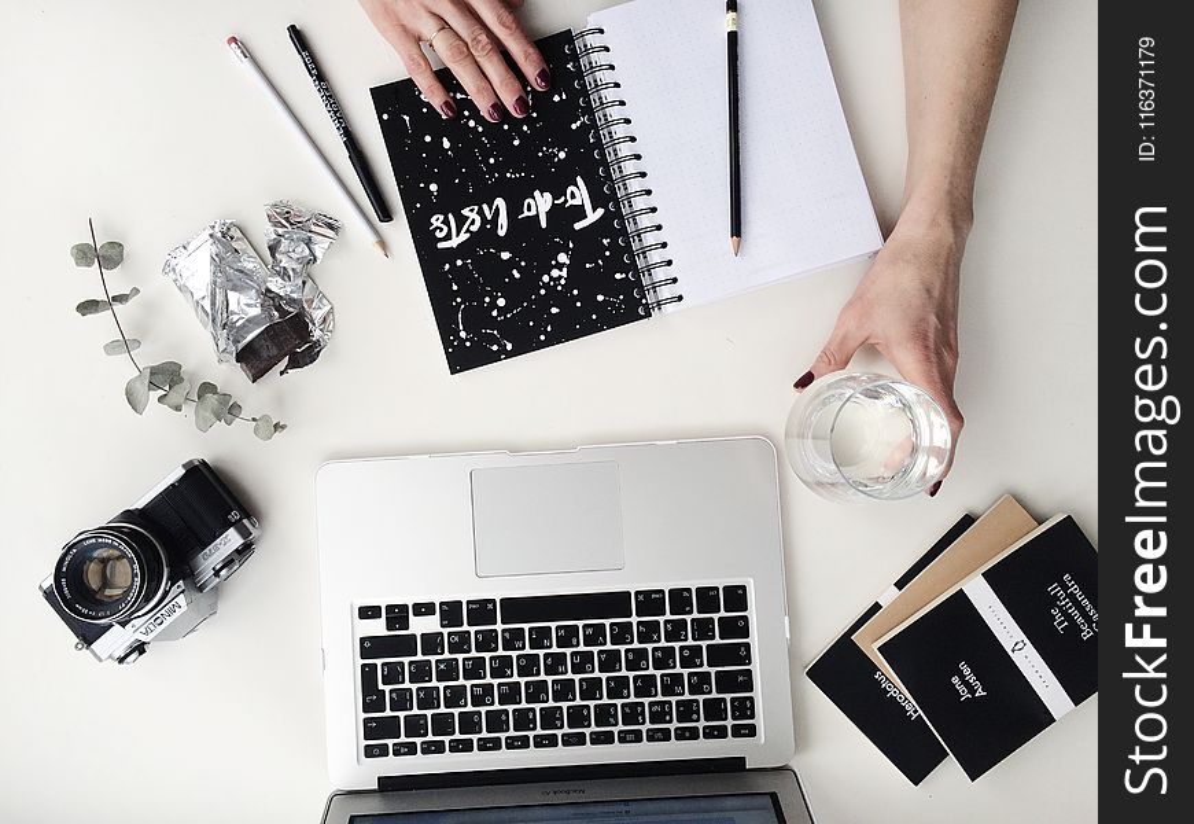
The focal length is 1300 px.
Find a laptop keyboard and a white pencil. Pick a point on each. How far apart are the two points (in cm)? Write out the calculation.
Laptop keyboard: pixel (556, 672), depth: about 87.0 cm
White pencil: pixel (303, 136), depth: about 88.8 cm
Difference in the image plane: about 40.0 cm
Depth difference = 88.8 - 87.0 = 1.8 cm
Straight-line distance = sqrt(difference in the image plane^2 + depth difference^2) = sqrt(40.0^2 + 1.8^2) = 40.0 cm
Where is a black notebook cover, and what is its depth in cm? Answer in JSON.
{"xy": [511, 216], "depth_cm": 88.5}
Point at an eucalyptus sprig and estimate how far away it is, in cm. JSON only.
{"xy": [164, 370], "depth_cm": 87.3}
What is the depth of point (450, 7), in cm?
88.0
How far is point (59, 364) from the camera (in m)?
0.891
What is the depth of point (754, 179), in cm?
88.9
